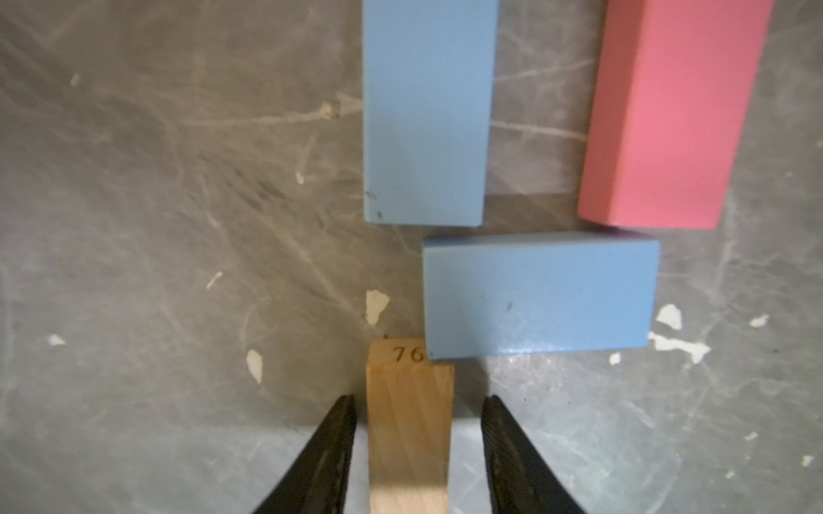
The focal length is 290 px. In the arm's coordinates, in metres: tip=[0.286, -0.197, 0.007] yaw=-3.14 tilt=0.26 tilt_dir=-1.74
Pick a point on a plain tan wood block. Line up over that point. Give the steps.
Plain tan wood block: pixel (409, 440)
Spot straight below the gripper: (413, 411)
Offset right in the image ≈ -0.002 m
Offset up in the image ≈ 0.000 m
Image right, in the arm's axes = (cos(yaw), sin(yaw)) = (cos(-3.14), sin(-3.14)) = (-1.000, -0.002)
Image up, in the arm's axes = (-sin(yaw), cos(yaw)) = (0.002, -1.000)
Move = offset right × image right + offset up × image up = -0.002 × (-1.000, -0.002) + 0.000 × (0.002, -1.000) = (0.002, 0.000) m
New position = tip + move = (0.286, -0.197) + (0.002, 0.000) = (0.288, -0.197) m
Distance to move = √(0.002² + 0.000²) = 0.002 m
Lined up before moving (within 0.02 m)? 0.002 < 0.02, so yes
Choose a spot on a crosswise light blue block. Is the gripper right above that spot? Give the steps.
Crosswise light blue block: pixel (538, 295)
Spot straight below the gripper: (413, 411)
Offset right in the image ≈ 0.032 m
Offset up in the image ≈ 0.042 m
Image right, in the arm's axes = (cos(yaw), sin(yaw)) = (cos(-3.14), sin(-3.14)) = (-1.000, -0.002)
Image up, in the arm's axes = (-sin(yaw), cos(yaw)) = (0.002, -1.000)
Move = offset right × image right + offset up × image up = 0.032 × (-1.000, -0.002) + 0.042 × (0.002, -1.000) = (-0.032, -0.042) m
New position = tip + move = (0.286, -0.197) + (-0.032, -0.042) = (0.254, -0.239) m
Distance to move = √((-0.032)² + (-0.042)²) = 0.053 m
Lined up (within 0.02 m)? 0.053 ≥ 0.02, so no
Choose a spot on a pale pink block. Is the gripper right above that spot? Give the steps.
Pale pink block: pixel (667, 112)
Spot straight below the gripper: (413, 411)
Offset right in the image ≈ 0.058 m
Offset up in the image ≈ 0.084 m
Image right, in the arm's axes = (cos(yaw), sin(yaw)) = (cos(-3.14), sin(-3.14)) = (-1.000, -0.002)
Image up, in the arm's axes = (-sin(yaw), cos(yaw)) = (0.002, -1.000)
Move = offset right × image right + offset up × image up = 0.058 × (-1.000, -0.002) + 0.084 × (0.002, -1.000) = (-0.058, -0.084) m
New position = tip + move = (0.286, -0.197) + (-0.058, -0.084) = (0.228, -0.281) m
Distance to move = √((-0.058)² + (-0.084)²) = 0.102 m
Lined up (within 0.02 m)? 0.102 ≥ 0.02, so no
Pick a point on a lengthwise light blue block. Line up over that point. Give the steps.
Lengthwise light blue block: pixel (425, 112)
Spot straight below the gripper: (413, 411)
Offset right in the image ≈ 0.002 m
Offset up in the image ≈ 0.084 m
Image right, in the arm's axes = (cos(yaw), sin(yaw)) = (cos(-3.14), sin(-3.14)) = (-1.000, -0.002)
Image up, in the arm's axes = (-sin(yaw), cos(yaw)) = (0.002, -1.000)
Move = offset right × image right + offset up × image up = 0.002 × (-1.000, -0.002) + 0.084 × (0.002, -1.000) = (-0.002, -0.084) m
New position = tip + move = (0.286, -0.197) + (-0.002, -0.084) = (0.284, -0.281) m
Distance to move = √((-0.002)² + (-0.084)²) = 0.084 m
Lined up before moving (within 0.02 m)? 0.084 ≥ 0.02, so no
